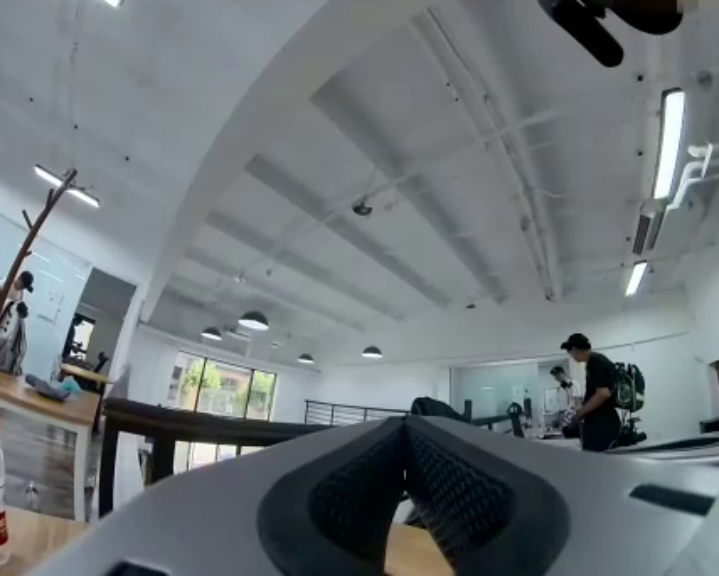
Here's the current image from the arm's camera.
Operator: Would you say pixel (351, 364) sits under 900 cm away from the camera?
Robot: yep
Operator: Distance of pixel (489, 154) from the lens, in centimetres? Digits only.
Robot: 212.0
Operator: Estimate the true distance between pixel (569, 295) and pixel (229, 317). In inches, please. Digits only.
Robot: 329.8
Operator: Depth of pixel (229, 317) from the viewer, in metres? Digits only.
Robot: 6.678
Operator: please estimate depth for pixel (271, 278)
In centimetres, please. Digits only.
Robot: 549.3
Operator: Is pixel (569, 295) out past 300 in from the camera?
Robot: nope
